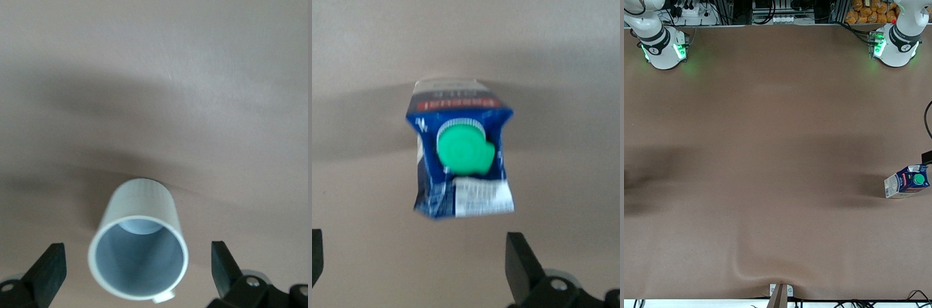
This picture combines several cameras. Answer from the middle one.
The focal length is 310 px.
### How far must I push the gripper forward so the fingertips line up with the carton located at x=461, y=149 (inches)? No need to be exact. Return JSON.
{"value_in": 2}

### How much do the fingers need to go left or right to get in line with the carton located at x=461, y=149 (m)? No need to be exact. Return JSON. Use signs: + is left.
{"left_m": -0.03}

